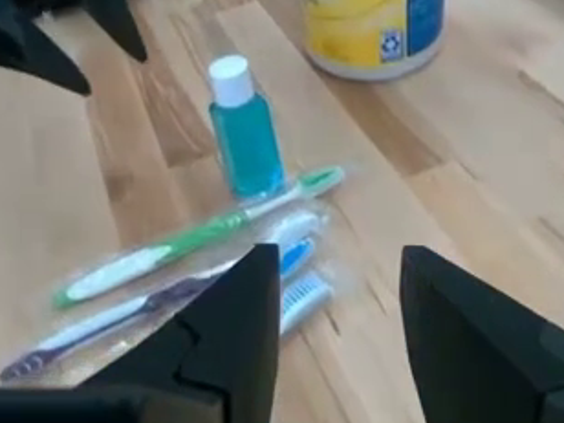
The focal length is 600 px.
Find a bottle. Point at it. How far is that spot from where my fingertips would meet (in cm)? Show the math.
Where the fingertips would meet: pixel (342, 268), depth ≈ 10.9 cm
Bottle: pixel (240, 116), depth ≈ 33.5 cm
Ahead = object depth - fingertip depth = 33.5 - 10.9 = 22.6 cm
Right of the fingertips ≈ -3.5 cm
Down from the fingertips ≈ -4.7 cm
Straight-line distance = √(ahead² + right² + down²) = √(22.6² + (-3.5)² + (-4.7)²) = 23.3 cm
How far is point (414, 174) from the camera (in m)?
0.375
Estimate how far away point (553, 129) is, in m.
0.389
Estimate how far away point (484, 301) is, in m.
0.080
